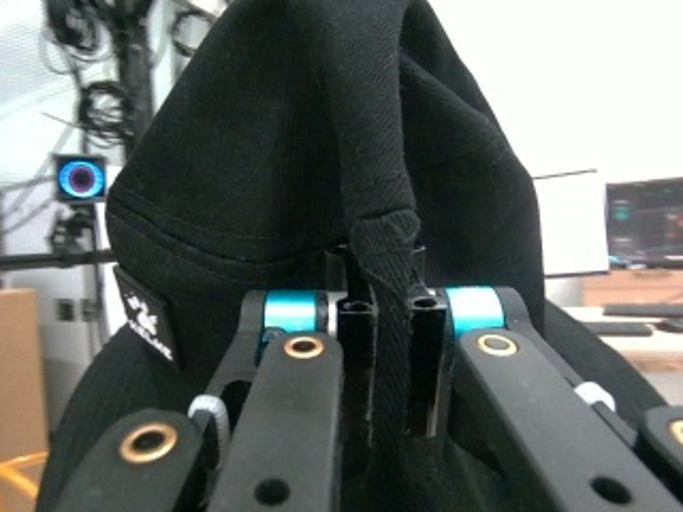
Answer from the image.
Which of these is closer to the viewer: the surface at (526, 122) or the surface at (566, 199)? The surface at (566, 199).
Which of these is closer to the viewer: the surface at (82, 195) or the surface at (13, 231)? The surface at (82, 195).
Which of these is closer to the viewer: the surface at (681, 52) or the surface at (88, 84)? The surface at (88, 84).
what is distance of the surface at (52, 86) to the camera 229 centimetres.
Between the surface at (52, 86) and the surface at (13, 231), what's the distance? 77 centimetres.
